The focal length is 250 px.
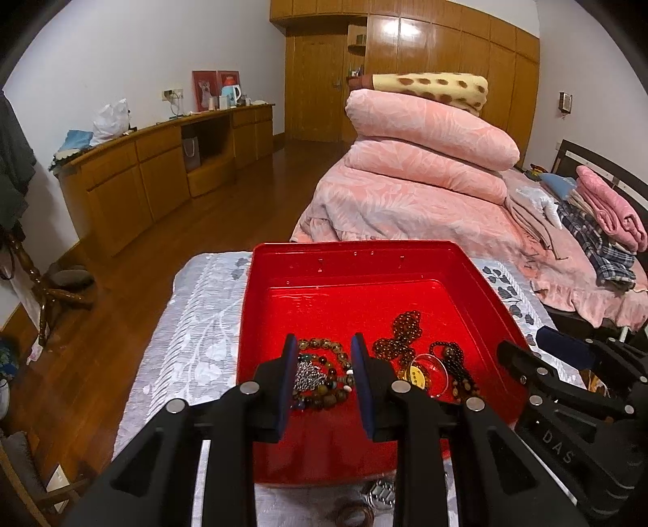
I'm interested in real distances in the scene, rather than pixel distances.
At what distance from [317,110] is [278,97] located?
24.94 inches

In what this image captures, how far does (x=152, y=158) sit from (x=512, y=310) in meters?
1.706

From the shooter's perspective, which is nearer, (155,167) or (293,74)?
(155,167)

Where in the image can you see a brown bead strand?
(399,337)

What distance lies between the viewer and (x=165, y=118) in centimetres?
142.4

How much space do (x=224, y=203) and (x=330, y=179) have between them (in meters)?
1.129

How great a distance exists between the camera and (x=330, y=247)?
0.277 meters

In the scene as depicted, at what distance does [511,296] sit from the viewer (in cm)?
31.2

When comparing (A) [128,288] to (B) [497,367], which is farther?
(A) [128,288]

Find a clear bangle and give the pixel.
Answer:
(425, 371)

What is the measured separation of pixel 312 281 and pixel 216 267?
0.471 ft

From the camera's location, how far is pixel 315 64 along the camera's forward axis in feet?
8.526

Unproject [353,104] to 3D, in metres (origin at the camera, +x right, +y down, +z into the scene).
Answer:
(0.100, -0.586, 0.699)

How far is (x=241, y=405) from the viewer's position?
0.066 m

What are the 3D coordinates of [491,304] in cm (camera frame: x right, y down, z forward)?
(18.1, 3.1, 22.6)

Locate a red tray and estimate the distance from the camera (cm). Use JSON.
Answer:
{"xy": [357, 247], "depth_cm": 28.2}

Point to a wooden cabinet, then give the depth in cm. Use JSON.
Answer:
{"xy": [154, 178], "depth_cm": 117.3}

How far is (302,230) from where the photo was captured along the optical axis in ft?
2.758

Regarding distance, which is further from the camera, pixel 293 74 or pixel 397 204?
pixel 293 74

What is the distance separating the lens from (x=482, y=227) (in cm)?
63.7

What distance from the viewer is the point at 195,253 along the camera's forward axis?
117.1 centimetres

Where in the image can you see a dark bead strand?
(456,367)
